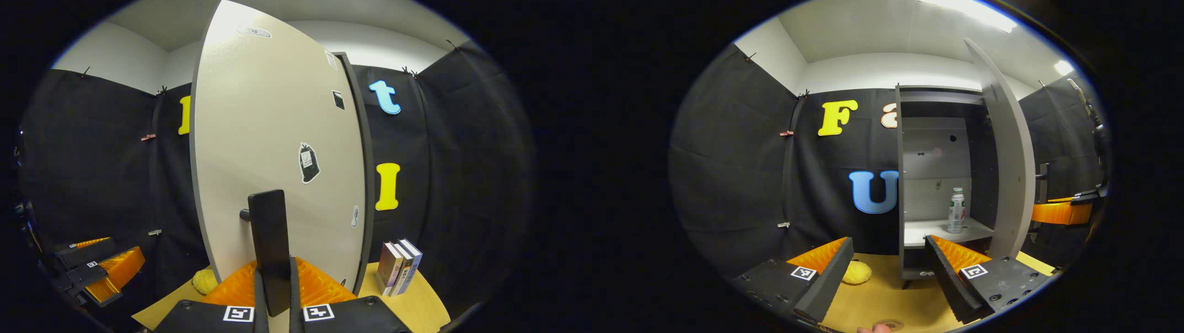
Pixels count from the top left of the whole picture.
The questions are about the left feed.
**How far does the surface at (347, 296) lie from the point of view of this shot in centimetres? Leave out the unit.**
7.1

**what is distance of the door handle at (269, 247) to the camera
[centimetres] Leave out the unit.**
11.1

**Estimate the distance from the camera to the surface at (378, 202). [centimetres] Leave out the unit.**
92.0

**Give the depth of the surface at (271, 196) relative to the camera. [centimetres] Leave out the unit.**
11.9

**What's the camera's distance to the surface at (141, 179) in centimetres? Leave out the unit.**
70.6

